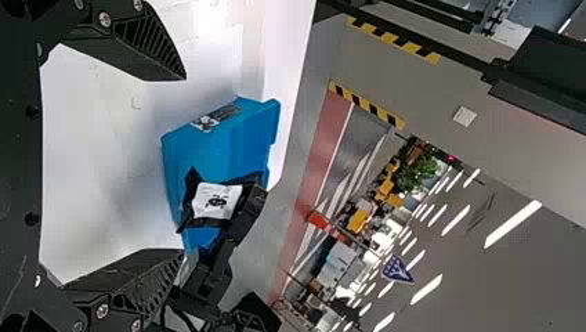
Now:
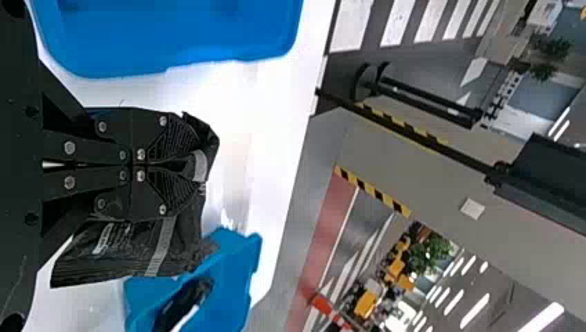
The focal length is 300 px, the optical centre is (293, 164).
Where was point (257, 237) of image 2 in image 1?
[276, 102]
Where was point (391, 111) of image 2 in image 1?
[391, 17]
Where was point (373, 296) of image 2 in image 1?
[365, 213]
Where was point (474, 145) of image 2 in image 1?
[472, 53]
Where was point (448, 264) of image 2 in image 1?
[434, 184]
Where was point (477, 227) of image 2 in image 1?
[469, 135]
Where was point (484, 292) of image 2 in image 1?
[465, 204]
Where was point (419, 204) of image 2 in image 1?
[413, 116]
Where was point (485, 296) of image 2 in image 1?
[466, 207]
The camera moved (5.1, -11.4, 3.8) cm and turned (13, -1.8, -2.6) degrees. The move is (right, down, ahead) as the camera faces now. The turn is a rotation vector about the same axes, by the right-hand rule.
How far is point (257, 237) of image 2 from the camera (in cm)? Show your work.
Match in image 1: (276, 102)
Lens distortion: small
With the camera's turn undone = (276, 102) rotated by (-13, 1.8, 2.6) degrees = (287, 170)
Shift in y = 170 − 237 = -67 px
Pixels from centre = 170 − 164 = 6 px
Depth = (focal length × move down − pixels from centre × move ahead) ÷ shift = (300 × (-11.4) − 6 × 3.8) ÷ (-67) = (-3420 − 22.8) ÷ (-67) = -3442.8 ÷ (-67) = 51.4 cm
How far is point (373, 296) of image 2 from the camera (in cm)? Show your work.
Match in image 1: (365, 213)
Lens distortion: small
With the camera's turn undone = (365, 213) rotated by (-13, 1.8, 2.6) degrees = (376, 291)
Shift in y = 291 − 296 = -5 px, too small to triangulate
Depth ≈ 786.4 cm
